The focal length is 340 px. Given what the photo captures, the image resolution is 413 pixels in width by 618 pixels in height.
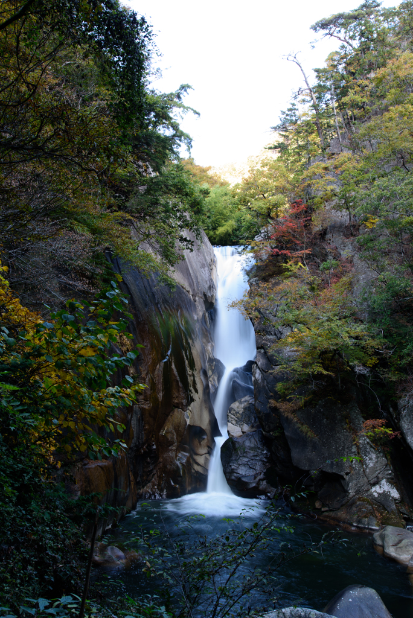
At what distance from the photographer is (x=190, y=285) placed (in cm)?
1694

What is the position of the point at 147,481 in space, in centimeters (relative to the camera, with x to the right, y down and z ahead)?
(-185, 543, 1080)

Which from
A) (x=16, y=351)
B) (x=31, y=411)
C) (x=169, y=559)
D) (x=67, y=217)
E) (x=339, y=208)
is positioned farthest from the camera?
(x=339, y=208)

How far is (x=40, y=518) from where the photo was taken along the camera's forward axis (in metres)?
4.12

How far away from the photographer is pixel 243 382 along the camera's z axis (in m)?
16.2

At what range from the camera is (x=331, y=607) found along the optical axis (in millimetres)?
5293

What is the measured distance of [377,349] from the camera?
10.3 m

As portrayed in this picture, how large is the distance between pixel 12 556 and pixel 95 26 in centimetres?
769

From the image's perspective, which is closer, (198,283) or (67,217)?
(67,217)

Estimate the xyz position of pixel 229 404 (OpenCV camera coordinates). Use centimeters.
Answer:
(104, 437, 1582)

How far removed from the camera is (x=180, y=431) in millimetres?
12164

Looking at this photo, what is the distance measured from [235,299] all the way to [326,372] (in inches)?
427

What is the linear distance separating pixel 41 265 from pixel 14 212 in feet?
6.15

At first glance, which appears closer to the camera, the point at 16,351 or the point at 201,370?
the point at 16,351

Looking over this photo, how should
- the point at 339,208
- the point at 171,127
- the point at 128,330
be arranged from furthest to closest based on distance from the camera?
the point at 339,208 > the point at 171,127 > the point at 128,330

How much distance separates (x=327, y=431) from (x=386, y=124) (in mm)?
11000

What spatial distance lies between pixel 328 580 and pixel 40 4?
10476 millimetres

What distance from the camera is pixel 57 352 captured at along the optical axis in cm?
243

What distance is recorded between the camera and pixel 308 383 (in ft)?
37.7

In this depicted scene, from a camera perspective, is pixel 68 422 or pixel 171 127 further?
pixel 171 127

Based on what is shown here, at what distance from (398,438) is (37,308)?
10134 millimetres

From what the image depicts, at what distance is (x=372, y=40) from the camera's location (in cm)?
2006

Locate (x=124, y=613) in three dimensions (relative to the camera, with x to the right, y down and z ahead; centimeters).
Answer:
(-49, 184, 207)
